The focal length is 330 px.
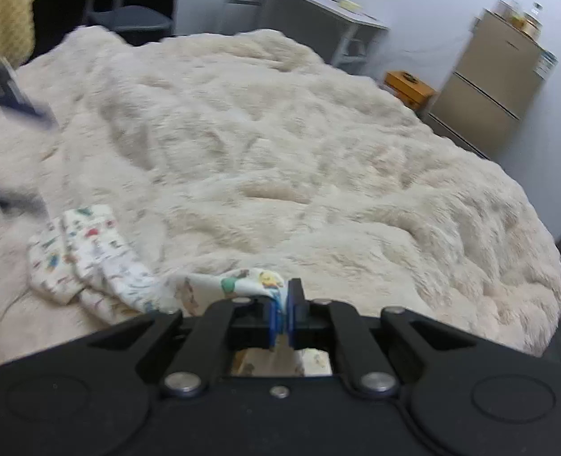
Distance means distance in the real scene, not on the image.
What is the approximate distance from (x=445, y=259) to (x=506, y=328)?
0.150m

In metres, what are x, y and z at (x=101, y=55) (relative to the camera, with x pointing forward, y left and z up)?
(0.603, 0.412, 0.388)

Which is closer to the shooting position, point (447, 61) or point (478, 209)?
point (478, 209)

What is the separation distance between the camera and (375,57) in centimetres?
174.0

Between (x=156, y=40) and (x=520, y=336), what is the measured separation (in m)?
1.786

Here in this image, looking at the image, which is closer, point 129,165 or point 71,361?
point 71,361

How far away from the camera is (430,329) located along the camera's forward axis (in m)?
0.078

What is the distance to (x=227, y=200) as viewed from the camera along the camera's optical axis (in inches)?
20.07

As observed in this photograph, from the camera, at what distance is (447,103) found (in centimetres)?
127.9

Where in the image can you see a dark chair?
(126, 5)

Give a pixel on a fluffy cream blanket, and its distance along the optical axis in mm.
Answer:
(291, 148), 641 mm

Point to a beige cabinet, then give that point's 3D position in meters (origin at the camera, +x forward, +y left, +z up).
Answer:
[492,94], at (1.126, -0.912, 0.556)

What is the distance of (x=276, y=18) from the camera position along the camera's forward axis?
1.911 m

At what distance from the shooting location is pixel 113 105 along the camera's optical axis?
547 mm

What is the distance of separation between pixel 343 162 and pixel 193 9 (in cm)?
207.3

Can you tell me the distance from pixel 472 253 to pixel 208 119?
50.4 centimetres

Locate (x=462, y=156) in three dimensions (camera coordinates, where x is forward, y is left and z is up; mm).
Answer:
(529, -331, 125)

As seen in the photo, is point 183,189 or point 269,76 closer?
point 183,189

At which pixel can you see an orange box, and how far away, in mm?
(407, 88), 1440 mm

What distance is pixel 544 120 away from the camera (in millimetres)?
1263

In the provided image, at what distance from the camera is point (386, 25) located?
1.607m
